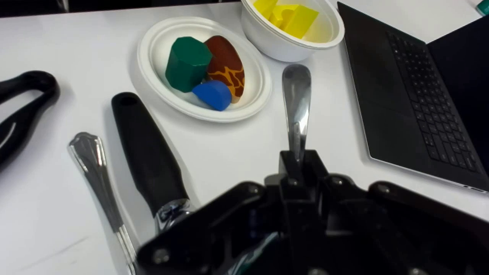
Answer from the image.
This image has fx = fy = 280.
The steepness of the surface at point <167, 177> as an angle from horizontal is 6°.
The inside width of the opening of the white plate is 138 millimeters.
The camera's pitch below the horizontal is 52°.
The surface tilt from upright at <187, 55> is 87°.
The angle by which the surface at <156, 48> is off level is 13°.
